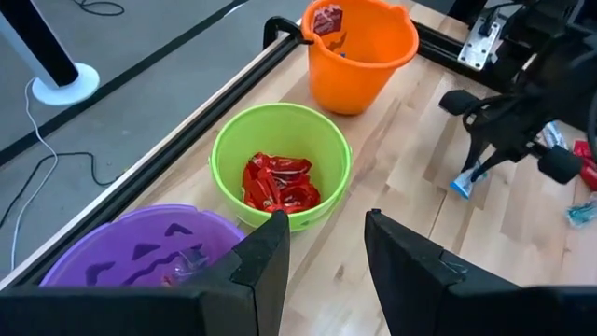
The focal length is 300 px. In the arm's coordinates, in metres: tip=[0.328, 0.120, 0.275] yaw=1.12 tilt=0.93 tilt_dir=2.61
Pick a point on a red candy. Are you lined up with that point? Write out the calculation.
Red candy: pixel (278, 188)
Spot straight below the gripper: (283, 322)
Gap right in the image ≈ -0.015 m
Gap up in the image ≈ 0.150 m
Image right, in the arm's axes = (cos(yaw), sin(yaw)) = (cos(1.12), sin(1.12)) = (0.436, 0.900)
Image up, in the arm's axes = (-sin(yaw), cos(yaw)) = (-0.900, 0.436)
Move = gap right × image right + gap up × image up = -0.015 × (0.436, 0.900) + 0.150 × (-0.900, 0.436) = (-0.142, 0.052) m
Goal = tip + move = (0.328, 0.120) + (-0.142, 0.052) = (0.186, 0.172) m
Length of the move = √((-0.142)² + 0.052²) = 0.151 m
Lined up (within 0.02 m)? 0.151 ≥ 0.02, so no
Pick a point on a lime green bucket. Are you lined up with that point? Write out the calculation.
Lime green bucket: pixel (281, 129)
Spot straight below the gripper: (283, 322)
Gap right in the image ≈ -0.016 m
Gap up in the image ≈ 0.213 m
Image right, in the arm's axes = (cos(yaw), sin(yaw)) = (cos(1.12), sin(1.12)) = (0.436, 0.900)
Image up, in the arm's axes = (-sin(yaw), cos(yaw)) = (-0.900, 0.436)
Move = gap right × image right + gap up × image up = -0.016 × (0.436, 0.900) + 0.213 × (-0.900, 0.436) = (-0.199, 0.078) m
Goal = tip + move = (0.328, 0.120) + (-0.199, 0.078) = (0.129, 0.198) m
Length of the move = √((-0.199)² + 0.078²) = 0.214 m
Lined up (within 0.02 m)? 0.214 ≥ 0.02, so no
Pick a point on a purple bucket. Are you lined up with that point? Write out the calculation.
Purple bucket: pixel (125, 256)
Spot straight below the gripper: (283, 322)
Gap right in the image ≈ -0.158 m
Gap up in the image ≈ 0.045 m
Image right, in the arm's axes = (cos(yaw), sin(yaw)) = (cos(1.12), sin(1.12)) = (0.436, 0.900)
Image up, in the arm's axes = (-sin(yaw), cos(yaw)) = (-0.900, 0.436)
Move = gap right × image right + gap up × image up = -0.158 × (0.436, 0.900) + 0.045 × (-0.900, 0.436) = (-0.109, -0.123) m
Goal = tip + move = (0.328, 0.120) + (-0.109, -0.123) = (0.219, -0.003) m
Length of the move = √((-0.109)² + (-0.123)²) = 0.164 m
Lined up (within 0.02 m)? 0.164 ≥ 0.02, so no
